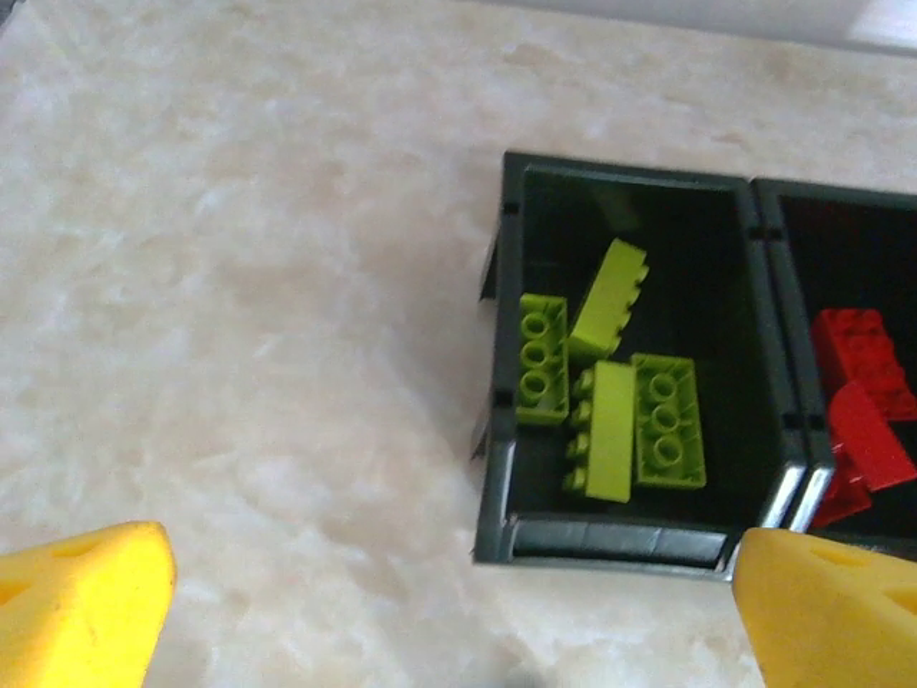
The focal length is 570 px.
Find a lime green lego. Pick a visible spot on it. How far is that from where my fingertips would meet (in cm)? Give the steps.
Where the fingertips would meet: at (453, 554), depth ≈ 9.4 cm
Lime green lego: at (603, 316), depth ≈ 28.3 cm
Forward = object depth - fingertip depth = 28.3 - 9.4 = 18.9 cm
Right of the fingertips ≈ 7.7 cm
Down from the fingertips ≈ -5.1 cm
Total distance = √(forward² + right² + down²) = √(18.9² + 7.7² + (-5.1)²) = 21.0 cm
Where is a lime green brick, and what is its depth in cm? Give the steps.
Location: (599, 452)
Opposite edges: (596, 498), (608, 363)
Apparent size = √((608 - 596)² + (498 - 363)²) = 136 px
True size ≈ 6.4 cm
Depth = focal length × true size / apparent size = 570 × 6.4 / 136 = 26.8 cm
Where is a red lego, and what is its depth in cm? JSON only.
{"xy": [854, 350], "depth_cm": 29.3}
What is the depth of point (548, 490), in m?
0.273
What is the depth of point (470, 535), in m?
0.267
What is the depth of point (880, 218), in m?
0.275
